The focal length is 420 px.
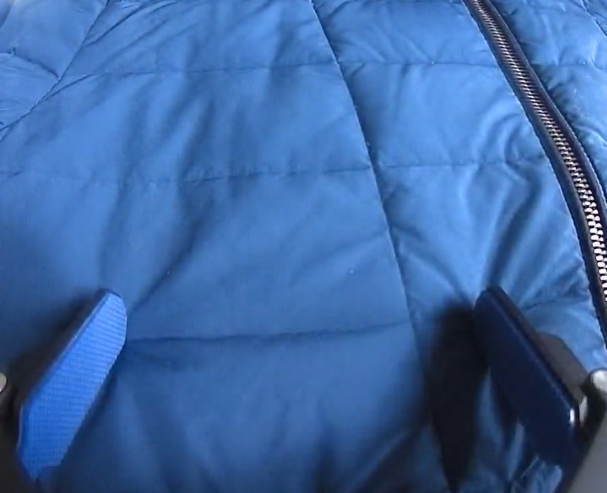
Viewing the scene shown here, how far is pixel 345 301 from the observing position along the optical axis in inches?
4.22

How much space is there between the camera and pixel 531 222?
118 millimetres

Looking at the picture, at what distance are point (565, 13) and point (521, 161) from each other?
0.410 ft

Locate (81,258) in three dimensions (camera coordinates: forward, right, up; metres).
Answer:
(0.109, -0.063, -0.005)

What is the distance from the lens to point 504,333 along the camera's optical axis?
9.1cm

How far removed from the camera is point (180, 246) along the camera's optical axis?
0.372 ft

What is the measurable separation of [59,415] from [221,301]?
51mm

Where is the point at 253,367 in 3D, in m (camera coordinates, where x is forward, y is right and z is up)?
(0.098, -0.012, -0.029)

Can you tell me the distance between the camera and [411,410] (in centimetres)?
9.4

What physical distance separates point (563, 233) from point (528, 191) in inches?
0.73

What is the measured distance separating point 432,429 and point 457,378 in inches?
0.59

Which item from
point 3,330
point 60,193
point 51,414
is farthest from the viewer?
point 60,193

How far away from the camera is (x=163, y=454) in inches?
3.40

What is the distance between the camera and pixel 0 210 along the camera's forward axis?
11.2 centimetres

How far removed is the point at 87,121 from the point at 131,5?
0.249 feet

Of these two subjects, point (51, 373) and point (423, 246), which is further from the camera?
point (423, 246)

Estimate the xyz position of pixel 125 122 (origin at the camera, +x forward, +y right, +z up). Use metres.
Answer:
(0.134, -0.063, 0.042)

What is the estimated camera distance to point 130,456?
3.38 inches

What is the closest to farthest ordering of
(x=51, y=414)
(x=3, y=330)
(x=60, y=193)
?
(x=51, y=414)
(x=3, y=330)
(x=60, y=193)

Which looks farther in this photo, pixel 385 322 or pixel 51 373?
pixel 385 322

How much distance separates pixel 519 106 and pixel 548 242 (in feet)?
0.193

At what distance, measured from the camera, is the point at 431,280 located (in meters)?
0.110

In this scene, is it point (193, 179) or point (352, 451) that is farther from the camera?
point (193, 179)
